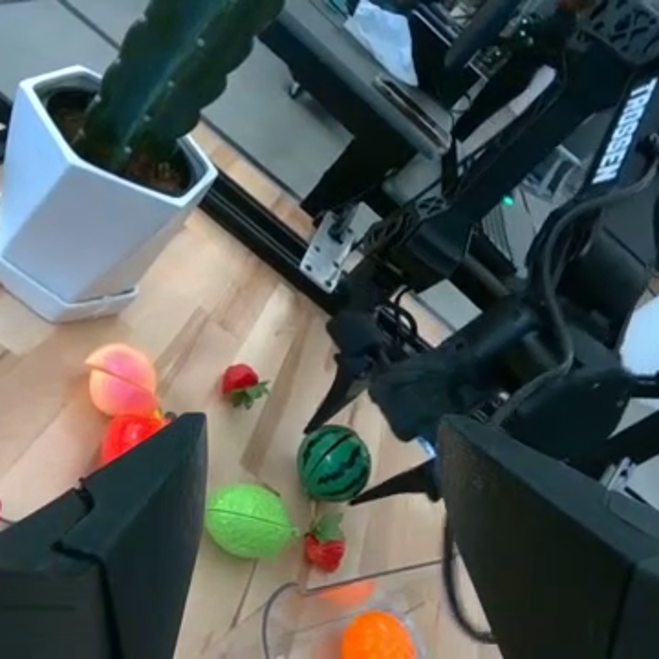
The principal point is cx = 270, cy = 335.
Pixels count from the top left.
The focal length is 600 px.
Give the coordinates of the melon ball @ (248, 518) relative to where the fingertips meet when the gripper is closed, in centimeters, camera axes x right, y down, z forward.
-2.5, 10.2, 28.3
